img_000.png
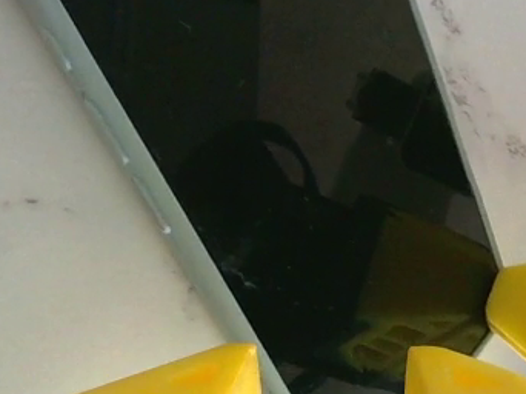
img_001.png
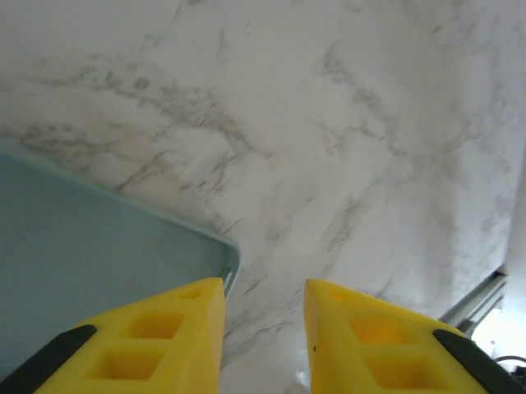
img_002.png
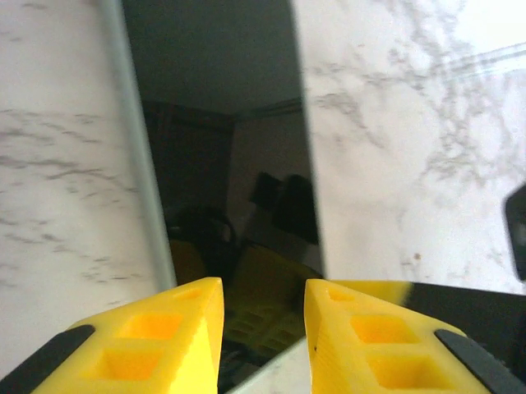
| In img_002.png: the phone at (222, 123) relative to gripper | 2 cm left, 4 cm up, 5 cm forward. |
